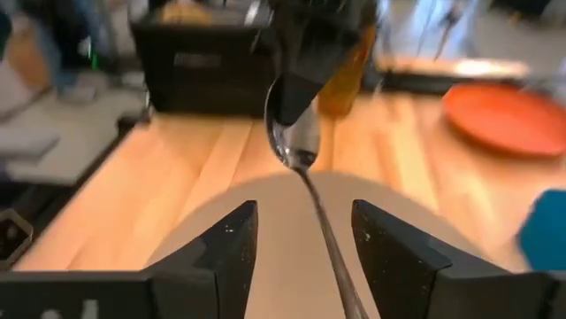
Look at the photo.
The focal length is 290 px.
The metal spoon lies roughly 11.1 cm from the fingertips.
